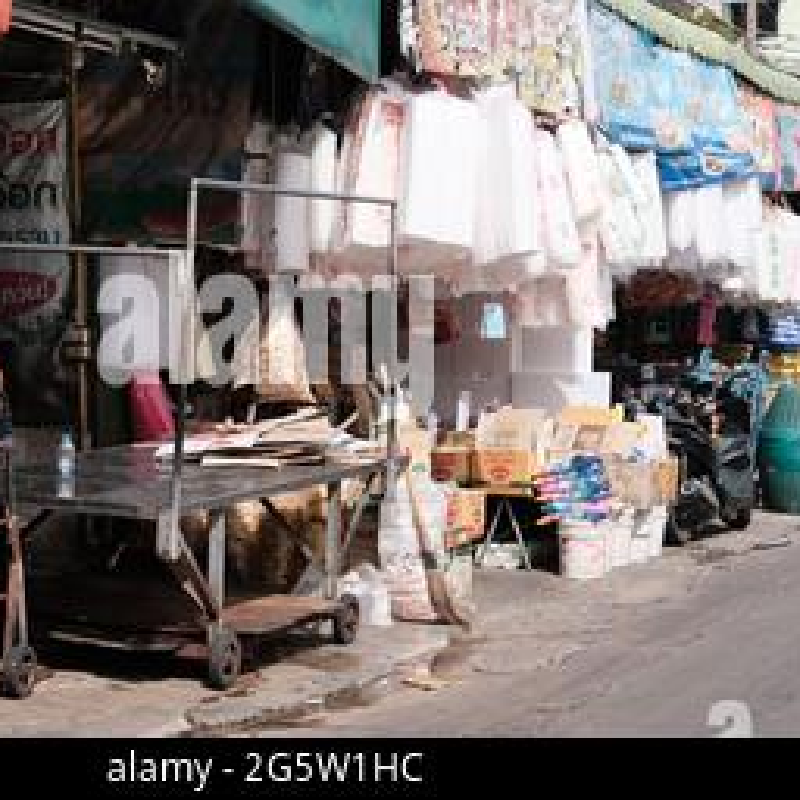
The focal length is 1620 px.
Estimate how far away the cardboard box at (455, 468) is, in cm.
1208.6
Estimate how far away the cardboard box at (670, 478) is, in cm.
1323.8
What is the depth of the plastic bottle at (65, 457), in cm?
842.2
